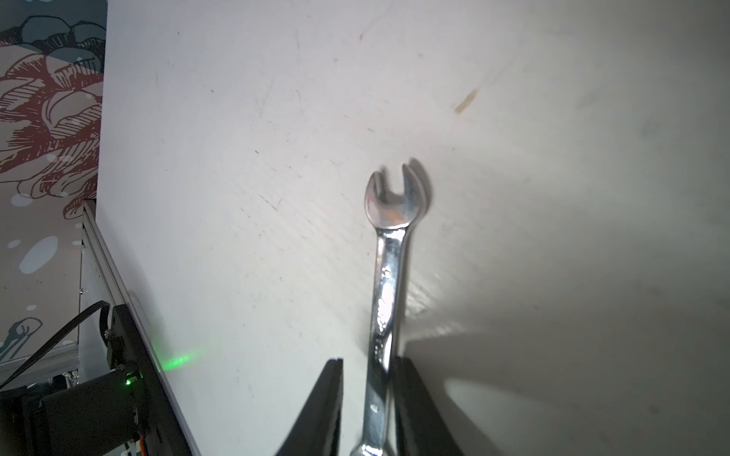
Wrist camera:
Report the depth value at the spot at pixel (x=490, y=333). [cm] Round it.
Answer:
~8 cm
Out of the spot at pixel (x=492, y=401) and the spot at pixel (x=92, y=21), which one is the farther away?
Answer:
the spot at pixel (x=92, y=21)
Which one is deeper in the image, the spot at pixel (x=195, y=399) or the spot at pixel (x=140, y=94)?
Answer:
the spot at pixel (x=140, y=94)
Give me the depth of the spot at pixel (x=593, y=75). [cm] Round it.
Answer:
~6 cm
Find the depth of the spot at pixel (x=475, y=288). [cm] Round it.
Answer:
~8 cm
